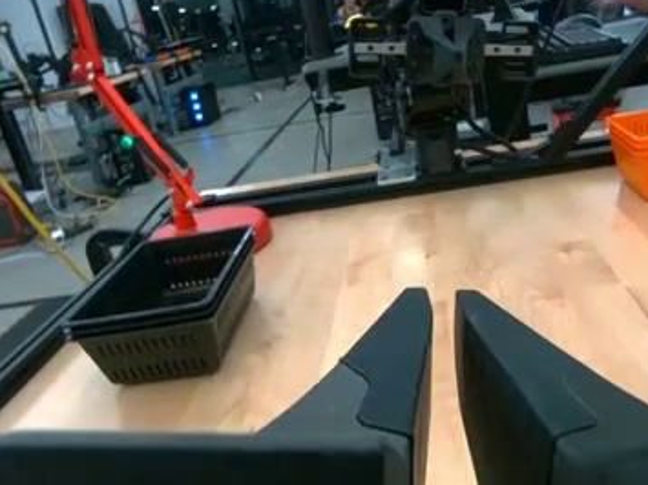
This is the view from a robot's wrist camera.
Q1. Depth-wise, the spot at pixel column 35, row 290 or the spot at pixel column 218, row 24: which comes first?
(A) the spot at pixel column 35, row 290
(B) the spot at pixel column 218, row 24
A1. A

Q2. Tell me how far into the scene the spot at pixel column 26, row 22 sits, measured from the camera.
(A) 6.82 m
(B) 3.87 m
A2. B

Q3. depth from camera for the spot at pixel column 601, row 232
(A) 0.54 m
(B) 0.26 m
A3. A

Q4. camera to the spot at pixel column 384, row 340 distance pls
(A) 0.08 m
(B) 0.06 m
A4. A

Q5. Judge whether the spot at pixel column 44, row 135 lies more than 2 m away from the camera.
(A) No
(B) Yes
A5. B

